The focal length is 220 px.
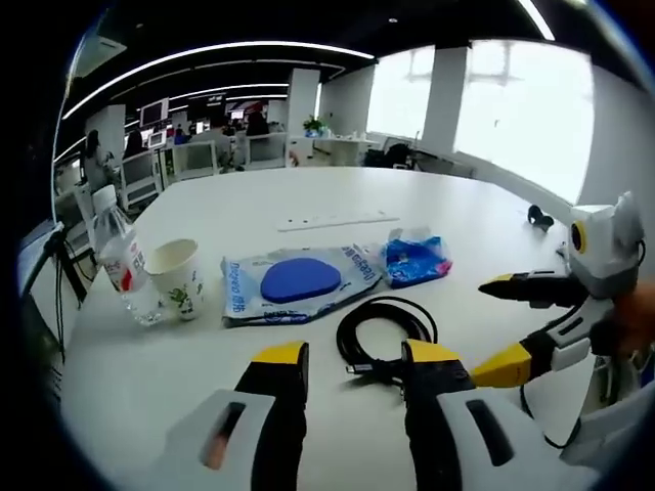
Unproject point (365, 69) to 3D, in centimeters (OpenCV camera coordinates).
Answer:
(39.8, -413.6, 356.6)

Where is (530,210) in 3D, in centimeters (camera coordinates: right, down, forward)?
(90.0, -21.0, 77.2)

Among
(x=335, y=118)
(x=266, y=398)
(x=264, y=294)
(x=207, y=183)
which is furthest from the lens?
(x=335, y=118)

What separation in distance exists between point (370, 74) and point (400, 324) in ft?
16.775

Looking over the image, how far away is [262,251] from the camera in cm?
35.2

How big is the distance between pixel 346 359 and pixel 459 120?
3.079 m

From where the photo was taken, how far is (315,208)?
1.742 feet

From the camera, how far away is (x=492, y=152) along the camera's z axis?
1982 millimetres

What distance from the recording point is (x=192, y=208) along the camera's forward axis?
1.581 ft

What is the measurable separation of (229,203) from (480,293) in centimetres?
62.3

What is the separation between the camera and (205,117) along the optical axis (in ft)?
6.722

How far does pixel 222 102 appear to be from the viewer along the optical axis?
2.086m

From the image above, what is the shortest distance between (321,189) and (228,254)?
40.3cm

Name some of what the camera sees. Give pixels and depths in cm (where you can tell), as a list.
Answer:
- white power strip (338, 218): 49.2 cm
- paper cup (176, 275): 17.4 cm
- coiled black cable (387, 326)
- white table (255, 206): 51.1 cm
- blue crinkled packet (417, 260): 35.5 cm
- water bottle (120, 256)

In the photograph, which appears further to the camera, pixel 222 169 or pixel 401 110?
pixel 401 110

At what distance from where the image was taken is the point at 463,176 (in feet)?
7.336

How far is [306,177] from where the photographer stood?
783 mm

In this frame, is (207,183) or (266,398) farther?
(207,183)
